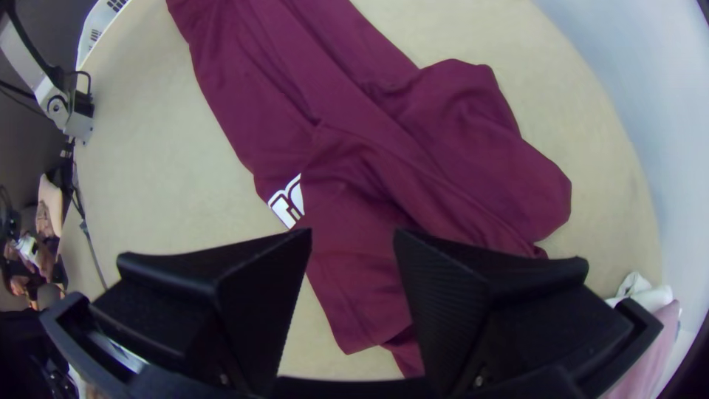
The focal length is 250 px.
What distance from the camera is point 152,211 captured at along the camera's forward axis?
22.8 centimetres

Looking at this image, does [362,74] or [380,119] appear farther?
[362,74]

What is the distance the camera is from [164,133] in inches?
9.39

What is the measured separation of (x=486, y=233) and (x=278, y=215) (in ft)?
0.534

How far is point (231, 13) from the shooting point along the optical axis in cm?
23.8

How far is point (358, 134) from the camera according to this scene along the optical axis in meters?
0.186

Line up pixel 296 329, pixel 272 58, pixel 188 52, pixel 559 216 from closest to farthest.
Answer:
pixel 559 216 < pixel 296 329 < pixel 272 58 < pixel 188 52

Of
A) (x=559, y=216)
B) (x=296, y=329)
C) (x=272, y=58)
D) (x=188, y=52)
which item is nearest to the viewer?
(x=559, y=216)

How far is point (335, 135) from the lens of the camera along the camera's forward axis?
18.9cm

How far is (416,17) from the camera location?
22.6 centimetres

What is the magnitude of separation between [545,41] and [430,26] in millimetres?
151

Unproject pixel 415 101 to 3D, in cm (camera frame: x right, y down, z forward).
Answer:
(4.9, -5.5, 19.6)

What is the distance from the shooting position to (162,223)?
0.736 feet

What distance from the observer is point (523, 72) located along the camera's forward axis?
0.208m

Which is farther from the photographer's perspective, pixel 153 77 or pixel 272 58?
pixel 153 77

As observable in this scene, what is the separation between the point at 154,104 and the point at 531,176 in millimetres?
420

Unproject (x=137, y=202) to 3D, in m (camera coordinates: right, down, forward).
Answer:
(-0.276, 0.042, 0.232)

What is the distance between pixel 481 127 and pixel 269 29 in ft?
0.725

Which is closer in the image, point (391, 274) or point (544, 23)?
point (391, 274)

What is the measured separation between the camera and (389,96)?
203 millimetres

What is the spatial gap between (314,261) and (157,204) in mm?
210

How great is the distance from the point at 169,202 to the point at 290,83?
0.188 m

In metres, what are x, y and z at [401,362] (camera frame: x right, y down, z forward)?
(0.041, 0.172, 0.175)
